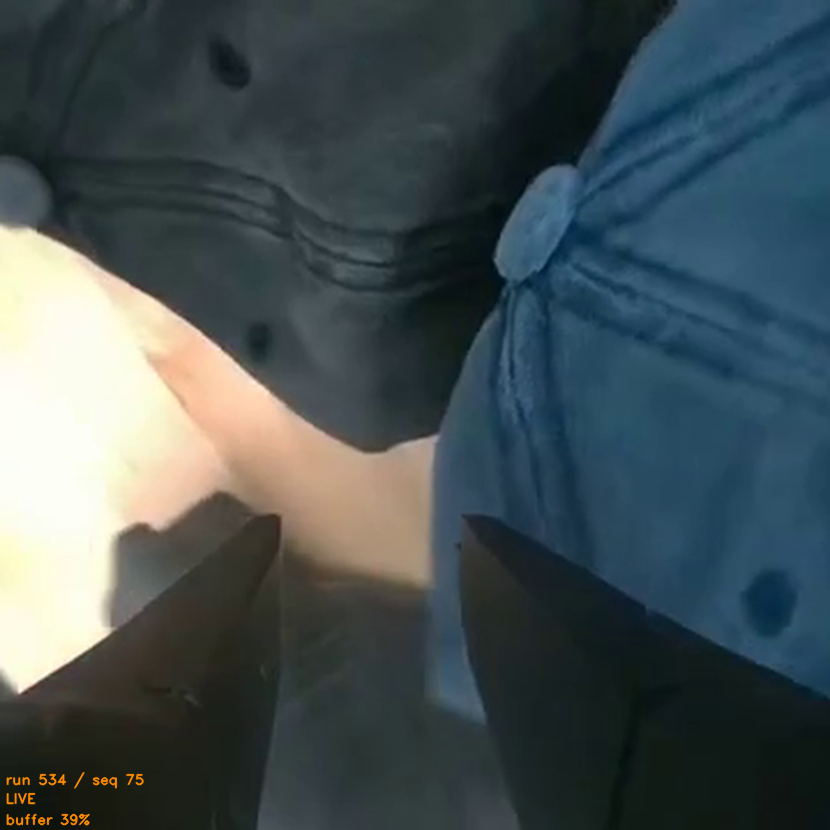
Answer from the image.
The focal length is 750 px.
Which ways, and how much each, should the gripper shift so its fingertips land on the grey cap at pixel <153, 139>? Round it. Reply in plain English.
4 cm to the left, 6 cm up and 8 cm forward to get there.

